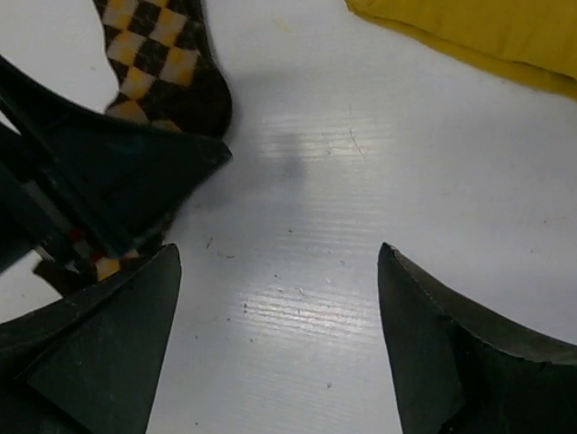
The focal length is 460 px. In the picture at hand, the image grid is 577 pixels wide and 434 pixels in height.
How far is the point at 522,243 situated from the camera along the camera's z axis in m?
0.250

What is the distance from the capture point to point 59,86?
15.00 inches

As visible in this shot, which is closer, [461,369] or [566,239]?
[461,369]

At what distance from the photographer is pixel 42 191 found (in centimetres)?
21.2

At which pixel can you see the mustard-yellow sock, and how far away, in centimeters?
[519,2], 23.6 centimeters

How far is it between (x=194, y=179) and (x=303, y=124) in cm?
9.0

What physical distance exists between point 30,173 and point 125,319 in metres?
0.141

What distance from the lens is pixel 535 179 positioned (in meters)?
0.246

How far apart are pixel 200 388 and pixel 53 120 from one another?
0.719 feet

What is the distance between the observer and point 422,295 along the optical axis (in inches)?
3.91

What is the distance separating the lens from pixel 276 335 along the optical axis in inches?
12.31

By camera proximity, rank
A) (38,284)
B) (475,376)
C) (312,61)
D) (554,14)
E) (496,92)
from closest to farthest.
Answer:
(475,376) → (554,14) → (496,92) → (312,61) → (38,284)

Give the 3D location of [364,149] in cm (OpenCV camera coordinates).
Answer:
(4.7, -4.2, 28.3)

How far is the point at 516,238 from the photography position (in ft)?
0.823

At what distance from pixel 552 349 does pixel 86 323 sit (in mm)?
79

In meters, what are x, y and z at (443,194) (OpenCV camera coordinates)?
(0.089, -0.013, 0.265)

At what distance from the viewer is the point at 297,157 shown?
0.300 meters

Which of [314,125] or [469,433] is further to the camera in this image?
[314,125]
